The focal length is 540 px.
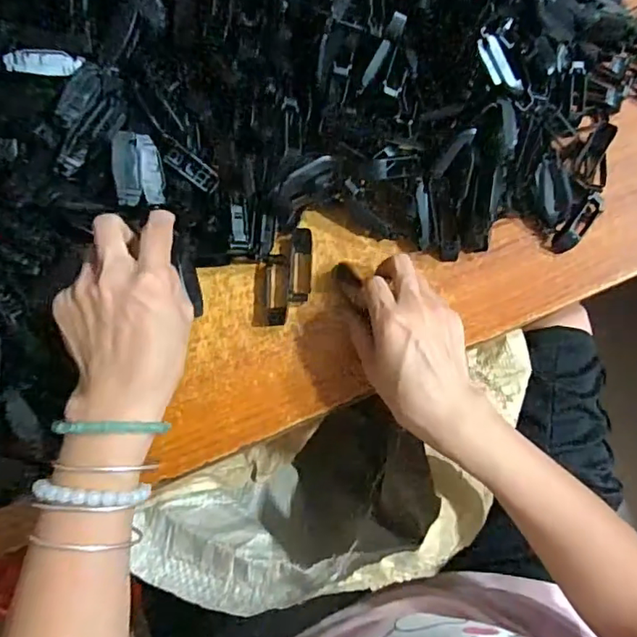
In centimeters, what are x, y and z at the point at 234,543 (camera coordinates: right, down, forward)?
(-5.9, 17.0, 44.5)

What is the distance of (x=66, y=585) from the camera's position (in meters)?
0.337

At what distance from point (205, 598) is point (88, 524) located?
140 millimetres

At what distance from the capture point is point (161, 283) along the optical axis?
1.120 feet

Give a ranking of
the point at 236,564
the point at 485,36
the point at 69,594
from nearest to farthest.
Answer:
the point at 69,594
the point at 485,36
the point at 236,564

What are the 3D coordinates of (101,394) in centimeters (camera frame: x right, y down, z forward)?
(-12.0, 4.1, 34.0)

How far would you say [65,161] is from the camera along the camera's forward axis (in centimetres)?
38.7

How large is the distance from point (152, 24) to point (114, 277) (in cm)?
20.4

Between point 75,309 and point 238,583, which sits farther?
point 238,583

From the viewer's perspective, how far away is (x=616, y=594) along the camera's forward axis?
12.43 inches

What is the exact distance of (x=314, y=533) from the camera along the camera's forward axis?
52.2 cm

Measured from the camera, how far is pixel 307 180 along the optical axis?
41.7 cm

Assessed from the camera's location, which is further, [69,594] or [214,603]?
[214,603]

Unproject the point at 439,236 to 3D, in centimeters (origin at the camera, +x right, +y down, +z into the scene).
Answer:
(9.5, -6.4, 40.4)

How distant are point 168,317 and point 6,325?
0.121m

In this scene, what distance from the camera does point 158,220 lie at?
1.211 ft

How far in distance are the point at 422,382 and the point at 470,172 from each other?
16.4 centimetres

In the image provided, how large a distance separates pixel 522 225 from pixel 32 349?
1.199ft

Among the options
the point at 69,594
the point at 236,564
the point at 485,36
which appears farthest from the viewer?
the point at 236,564

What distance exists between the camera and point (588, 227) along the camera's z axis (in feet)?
1.324

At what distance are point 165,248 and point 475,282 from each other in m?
0.227

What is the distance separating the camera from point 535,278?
1.341 feet

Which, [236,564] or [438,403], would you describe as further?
[236,564]
